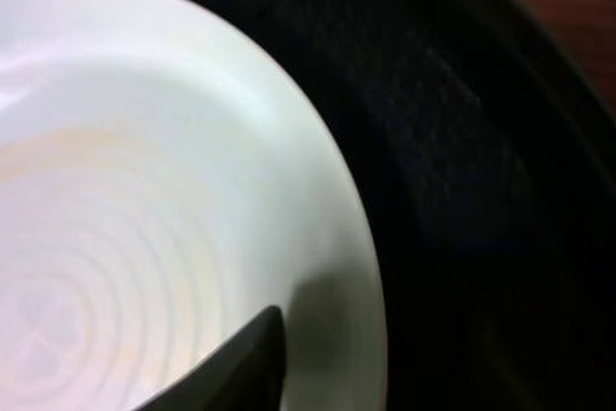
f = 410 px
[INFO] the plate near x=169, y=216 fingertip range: 62 millimeters
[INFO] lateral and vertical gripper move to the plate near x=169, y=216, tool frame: 54 millimeters left; 21 millimeters up
